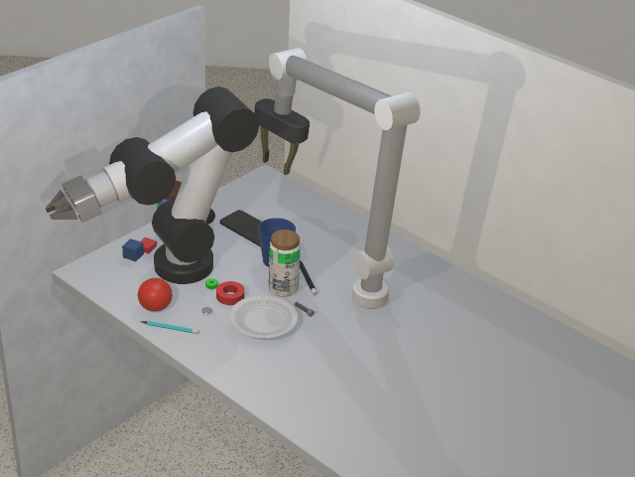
Query: How far is the surface at (537,172) located from the block seen at (133,249), in feet? No need to be exact. Digits only.
Result: 3
Query: How far away does the surface at (140,300) sit from the point where this was shot, in feet? No need to be exact. Digits only.
Result: 8
Query: distance from the surface at (140,300) to the jar seen at (284,262), in feet? No need to be exact. Digits only.
Result: 1
Query: Where along the depth axis is the surface at (394,232), counting from the camera, in feet? No need to be exact. Digits only.
Result: 9
Query: What's the distance from my viewpoint to the plate seen at (263,316), in feet? No need to be exact. Digits only.
Result: 8
Query: Find the depth of the surface at (533,283). [feet] No need to be exact. Digits only.
Result: 8
Query: I need to know if the block seen at (133,249) is closer than 5 feet to the camera. Write 1 for yes and 0 for no.
Result: 0
